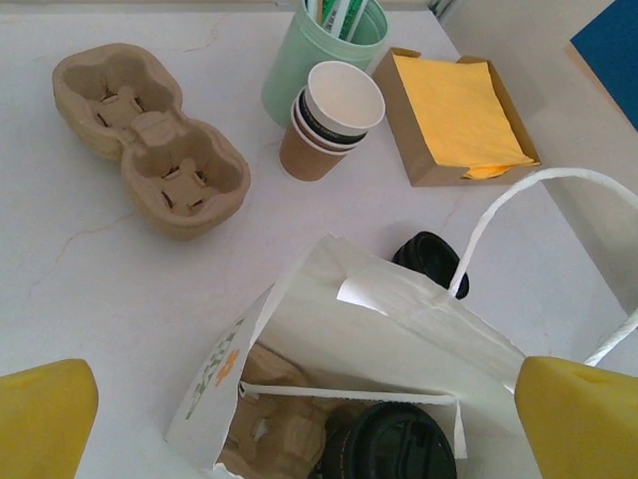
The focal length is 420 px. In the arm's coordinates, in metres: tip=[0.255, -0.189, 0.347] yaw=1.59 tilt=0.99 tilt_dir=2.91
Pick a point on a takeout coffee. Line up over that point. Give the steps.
Takeout coffee: pixel (389, 447)
Going straight down, the gripper lands at: (173, 431)
Offset right in the picture ≈ 0.142 m
Offset up in the picture ≈ -0.013 m
Picture right, in the arm's axes = (cos(yaw), sin(yaw)) = (cos(1.59), sin(1.59)) = (-0.019, 1.000)
Picture up, in the arm's axes = (-sin(yaw), cos(yaw)) = (-1.000, -0.019)
Move = offset right · picture right + offset up · picture up = 0.142 · (-0.019, 1.000) + (-0.013) · (-1.000, -0.019) = (0.010, 0.142) m
Target = tip + move = (0.255, -0.189) + (0.010, 0.142) = (0.265, -0.047) m
Length of the move = √(0.010² + 0.142²) = 0.142 m
Lined up before moving (within 0.02 m)? 0.142 ≥ 0.02, so no
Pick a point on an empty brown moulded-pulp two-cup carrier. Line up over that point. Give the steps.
Empty brown moulded-pulp two-cup carrier: pixel (153, 138)
Going straight down, the gripper lands at: (173, 431)
Offset right in the picture ≈ -0.056 m
Offset up in the picture ≈ 0.246 m
Picture right, in the arm's axes = (cos(yaw), sin(yaw)) = (cos(1.59), sin(1.59)) = (-0.019, 1.000)
Picture up, in the arm's axes = (-sin(yaw), cos(yaw)) = (-1.000, -0.019)
Move = offset right · picture right + offset up · picture up = -0.056 · (-0.019, 1.000) + 0.246 · (-1.000, -0.019) = (-0.245, -0.061) m
Target = tip + move = (0.255, -0.189) + (-0.245, -0.061) = (0.010, -0.250) m
Length of the move = √((-0.245)² + (-0.061)²) = 0.252 m
Lined up before moving (within 0.02 m)? 0.252 ≥ 0.02, so no
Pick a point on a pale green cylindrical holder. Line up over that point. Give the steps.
Pale green cylindrical holder: pixel (324, 53)
Going straight down, the gripper lands at: (173, 431)
Offset right in the picture ≈ 0.098 m
Offset up in the picture ≈ 0.358 m
Picture right, in the arm's axes = (cos(yaw), sin(yaw)) = (cos(1.59), sin(1.59)) = (-0.019, 1.000)
Picture up, in the arm's axes = (-sin(yaw), cos(yaw)) = (-1.000, -0.019)
Move = offset right · picture right + offset up · picture up = 0.098 · (-0.019, 1.000) + 0.358 · (-1.000, -0.019) = (-0.360, 0.091) m
Target = tip + move = (0.255, -0.189) + (-0.360, 0.091) = (-0.105, -0.098) m
Length of the move = √((-0.360)² + 0.091²) = 0.371 m
Lined up before moving (within 0.02 m)? 0.371 ≥ 0.02, so no
